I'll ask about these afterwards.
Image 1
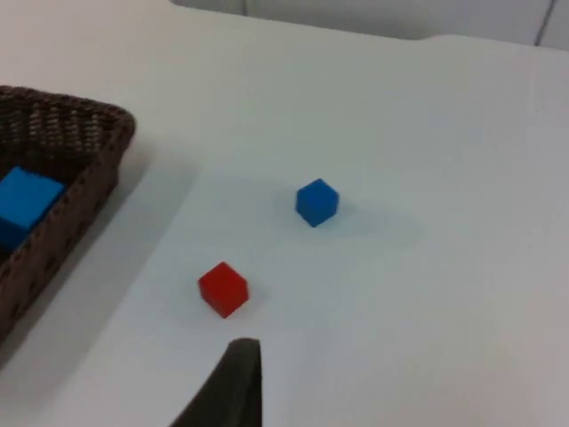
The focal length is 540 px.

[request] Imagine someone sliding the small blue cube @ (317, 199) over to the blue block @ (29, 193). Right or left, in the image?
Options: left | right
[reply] left
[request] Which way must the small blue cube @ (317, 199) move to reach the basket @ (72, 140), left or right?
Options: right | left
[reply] left
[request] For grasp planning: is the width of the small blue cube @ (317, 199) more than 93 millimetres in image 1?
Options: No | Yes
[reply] No
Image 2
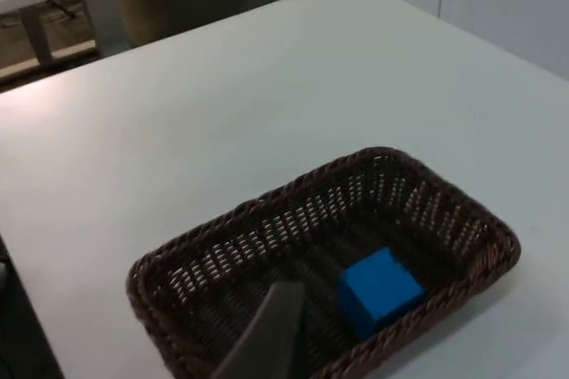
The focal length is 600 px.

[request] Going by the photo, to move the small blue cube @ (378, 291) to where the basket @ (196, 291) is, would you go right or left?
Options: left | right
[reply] left
